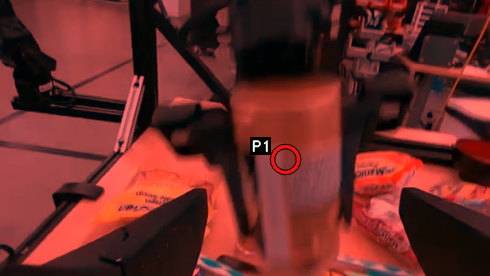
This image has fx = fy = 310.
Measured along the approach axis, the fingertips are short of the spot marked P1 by 5.1cm.
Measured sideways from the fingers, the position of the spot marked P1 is 0.4cm left.
